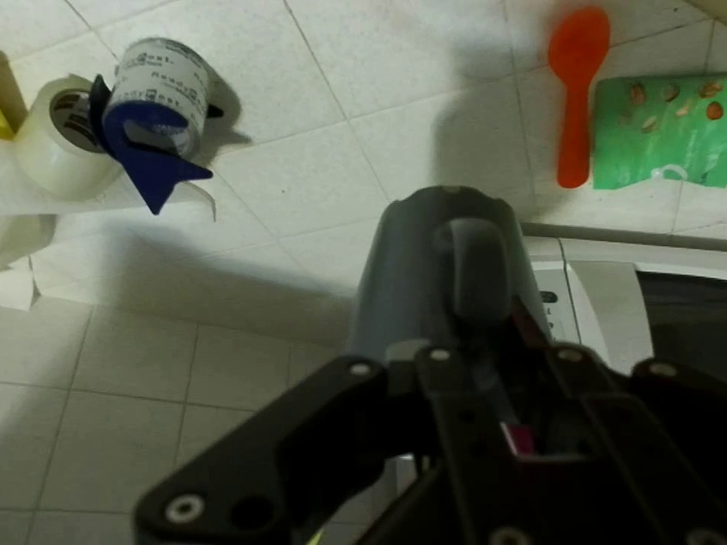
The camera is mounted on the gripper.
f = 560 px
Tell me if the surface at (475, 331) is nearer to the camera than 300 mm.
Yes.
Which has the lower depth value, the surface at (563, 329) or the surface at (510, 38)? Answer in a sentence.
It's the surface at (510, 38).
Next, the distance between the surface at (630, 176) and the surface at (85, 244). Tell me briefly.
442 mm
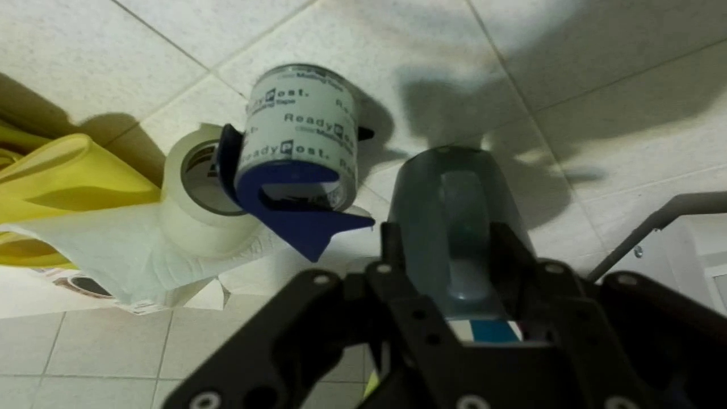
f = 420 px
Tell me if the surface at (675, 183) is nearer to the camera than 600 mm.
Yes.
Which has the lower depth value, the surface at (521, 157) or the surface at (649, 72)? Answer in a sentence.
It's the surface at (649, 72).
Next, the distance between the surface at (261, 125) and the surface at (649, 72). Tell me briefly.
170 mm
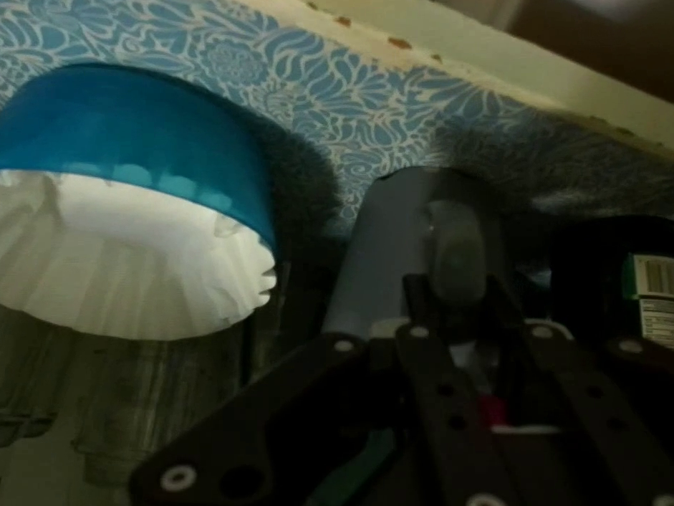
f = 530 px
Tell me if the surface at (535, 488) is nearer to the camera than 50 mm.
No.
Which has the lower depth value, the surface at (517, 431) or the surface at (496, 142)? Answer in a sentence.
It's the surface at (517, 431).
Next, the distance between the surface at (517, 431) and the surface at (496, 142). Tell me briefly.
135 mm
